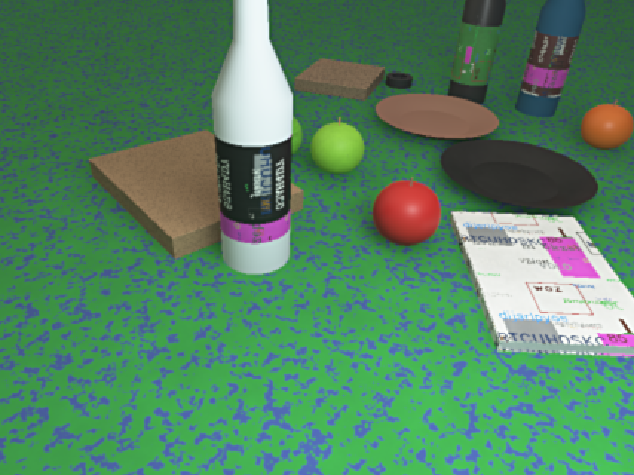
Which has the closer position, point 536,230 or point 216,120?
point 216,120

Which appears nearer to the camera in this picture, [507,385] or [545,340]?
[507,385]

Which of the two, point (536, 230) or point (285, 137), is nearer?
point (285, 137)

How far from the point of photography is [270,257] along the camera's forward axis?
56.1 cm

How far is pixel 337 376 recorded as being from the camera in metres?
0.46

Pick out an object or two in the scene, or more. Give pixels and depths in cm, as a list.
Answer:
- bottle (480,27): 97.0 cm
- box (340,79): 107.2 cm

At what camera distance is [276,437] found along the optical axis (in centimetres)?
40.2

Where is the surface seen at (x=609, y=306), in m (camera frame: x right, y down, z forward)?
(0.296, 0.070, 0.529)

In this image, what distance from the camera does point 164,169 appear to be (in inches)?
27.42

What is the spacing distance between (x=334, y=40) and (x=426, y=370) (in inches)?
46.45

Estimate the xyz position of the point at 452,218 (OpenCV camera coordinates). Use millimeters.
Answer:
(173, -24, 668)

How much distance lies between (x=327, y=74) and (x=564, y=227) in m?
0.62

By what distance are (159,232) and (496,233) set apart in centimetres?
39.8

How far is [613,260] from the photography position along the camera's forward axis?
0.62m

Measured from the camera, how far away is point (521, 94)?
40.06 inches

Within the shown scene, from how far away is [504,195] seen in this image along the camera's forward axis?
734 millimetres

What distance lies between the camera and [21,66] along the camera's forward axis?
1130 millimetres

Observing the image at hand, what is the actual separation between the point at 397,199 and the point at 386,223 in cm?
2.9
